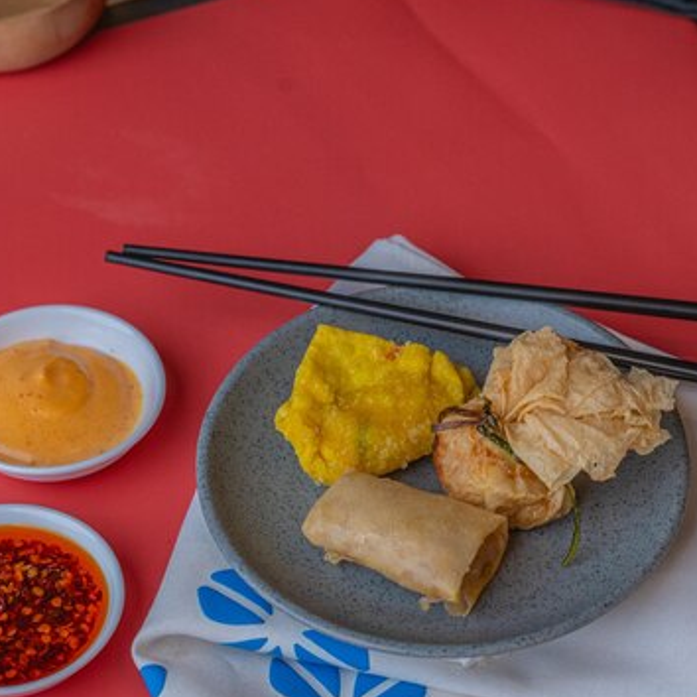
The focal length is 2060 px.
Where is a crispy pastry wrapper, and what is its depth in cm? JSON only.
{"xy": [410, 538], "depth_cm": 61.9}
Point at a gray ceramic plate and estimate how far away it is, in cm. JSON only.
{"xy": [379, 605], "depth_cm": 62.8}
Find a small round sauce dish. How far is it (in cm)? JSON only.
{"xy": [2, 601], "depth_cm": 63.4}
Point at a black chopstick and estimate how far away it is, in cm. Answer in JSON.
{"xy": [524, 292], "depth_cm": 68.6}
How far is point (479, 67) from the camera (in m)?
0.82
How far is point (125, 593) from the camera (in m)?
0.65
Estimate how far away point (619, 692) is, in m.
0.62
